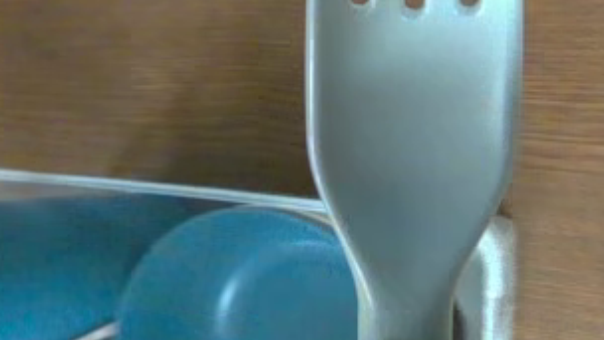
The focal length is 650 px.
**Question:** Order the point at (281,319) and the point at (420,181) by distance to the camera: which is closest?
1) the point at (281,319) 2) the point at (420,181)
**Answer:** 2) the point at (420,181)

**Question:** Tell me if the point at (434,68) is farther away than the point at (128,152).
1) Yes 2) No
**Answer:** 2) No

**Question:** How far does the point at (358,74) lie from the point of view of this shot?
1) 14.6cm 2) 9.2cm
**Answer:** 2) 9.2cm

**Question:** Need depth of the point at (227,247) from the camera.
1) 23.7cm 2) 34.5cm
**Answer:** 2) 34.5cm

